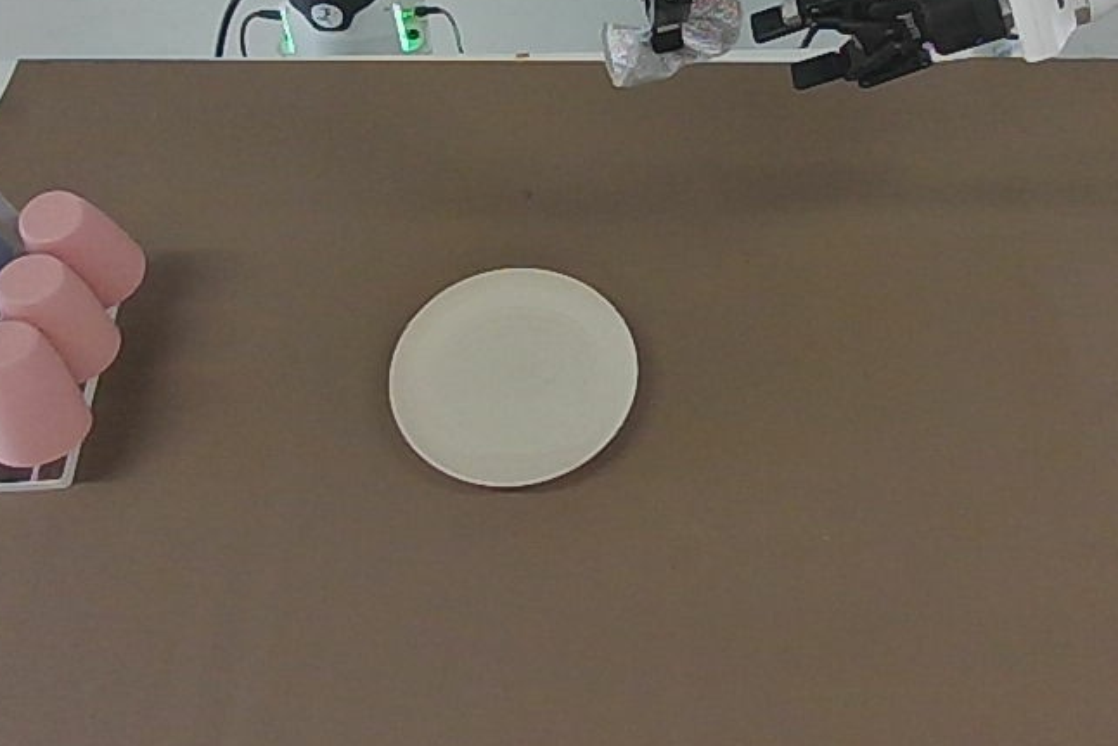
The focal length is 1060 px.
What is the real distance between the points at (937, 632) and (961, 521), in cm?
10.2
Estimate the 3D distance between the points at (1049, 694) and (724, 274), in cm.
47.3
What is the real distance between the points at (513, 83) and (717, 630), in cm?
65.6
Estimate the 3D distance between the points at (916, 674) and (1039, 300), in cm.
39.5
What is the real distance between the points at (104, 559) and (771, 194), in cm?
70.9
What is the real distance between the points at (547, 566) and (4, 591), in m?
0.444
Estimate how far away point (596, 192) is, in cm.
113.1
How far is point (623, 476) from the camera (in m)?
0.941
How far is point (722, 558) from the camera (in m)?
0.901
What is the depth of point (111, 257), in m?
0.938
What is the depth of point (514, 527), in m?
0.915
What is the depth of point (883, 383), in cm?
100.1
